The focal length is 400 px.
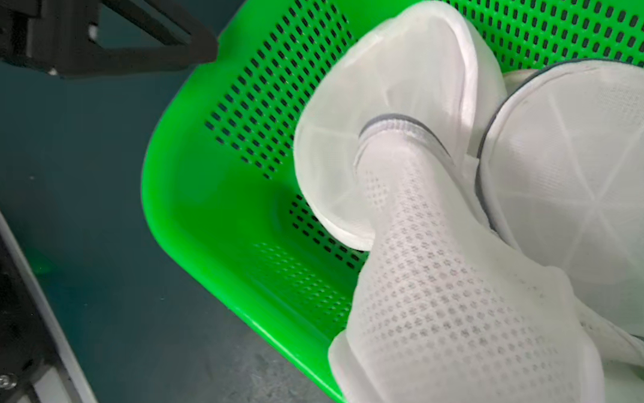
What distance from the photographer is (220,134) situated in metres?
0.289

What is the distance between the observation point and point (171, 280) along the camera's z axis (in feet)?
1.238

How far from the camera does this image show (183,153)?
0.272 metres

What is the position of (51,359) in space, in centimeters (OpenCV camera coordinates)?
(-22.4, 12.8, 39.1)

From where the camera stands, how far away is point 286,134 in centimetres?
32.4

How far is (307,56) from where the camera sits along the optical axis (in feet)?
1.029

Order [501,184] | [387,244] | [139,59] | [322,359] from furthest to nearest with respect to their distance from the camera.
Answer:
[139,59], [501,184], [322,359], [387,244]

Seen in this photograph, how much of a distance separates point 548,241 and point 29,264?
0.463 metres

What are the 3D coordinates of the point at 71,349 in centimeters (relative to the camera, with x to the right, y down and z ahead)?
(-20.8, 12.1, 39.0)

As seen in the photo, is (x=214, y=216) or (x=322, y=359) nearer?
(x=322, y=359)

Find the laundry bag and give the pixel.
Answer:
(461,319)

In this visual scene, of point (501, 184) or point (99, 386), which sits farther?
point (99, 386)

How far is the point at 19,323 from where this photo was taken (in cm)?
40.4

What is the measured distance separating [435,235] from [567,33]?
201 millimetres

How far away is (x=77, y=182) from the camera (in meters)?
0.460

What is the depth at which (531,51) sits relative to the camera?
10.58 inches

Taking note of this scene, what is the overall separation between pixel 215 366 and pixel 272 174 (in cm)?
14.8

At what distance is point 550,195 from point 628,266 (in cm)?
5.9
